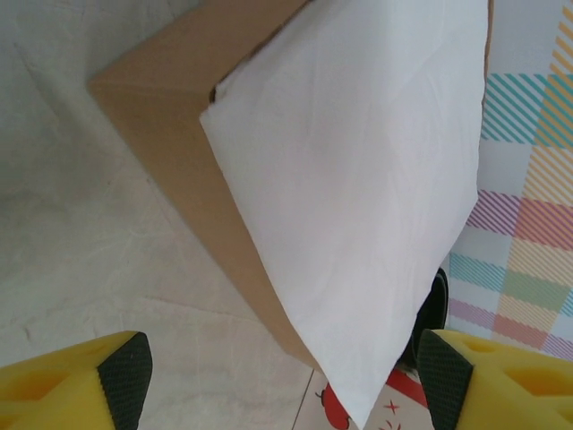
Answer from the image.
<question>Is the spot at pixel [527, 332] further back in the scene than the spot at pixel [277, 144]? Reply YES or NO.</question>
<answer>YES.</answer>
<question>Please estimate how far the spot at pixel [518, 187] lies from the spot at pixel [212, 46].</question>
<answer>Roughly 484 millimetres.</answer>
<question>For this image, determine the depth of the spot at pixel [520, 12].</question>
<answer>Roughly 310 millimetres.</answer>
